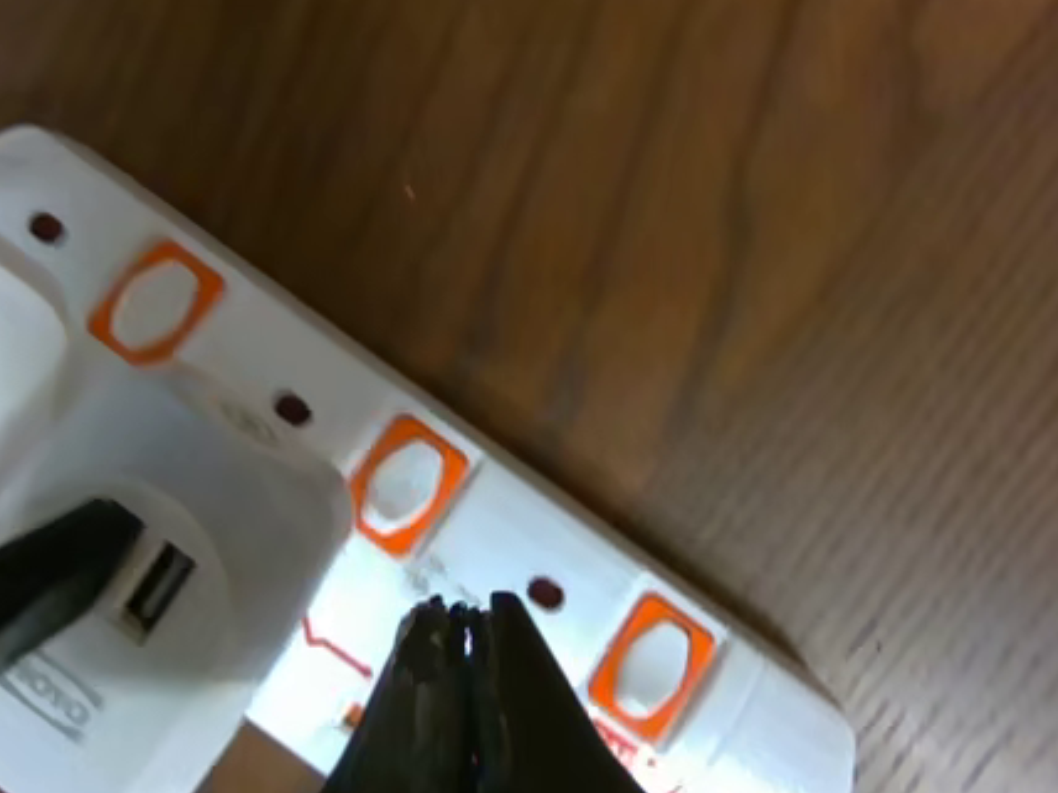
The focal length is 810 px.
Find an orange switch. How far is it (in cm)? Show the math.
Location: (656, 663)
Endpoints: (617, 721), (687, 616)
Size in pixels = sqrt((687 - 617)**2 + (721 - 616)**2) = 126 px
Physical size ~ 2.2 cm
Distance = focal length * physical size / size in pixels = 810 * 2.2 / 126 = 14.1 cm
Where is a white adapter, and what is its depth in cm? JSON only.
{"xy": [149, 384], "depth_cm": 11.6}
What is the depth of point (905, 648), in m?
0.158
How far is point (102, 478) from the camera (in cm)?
10.9
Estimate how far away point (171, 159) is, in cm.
16.3
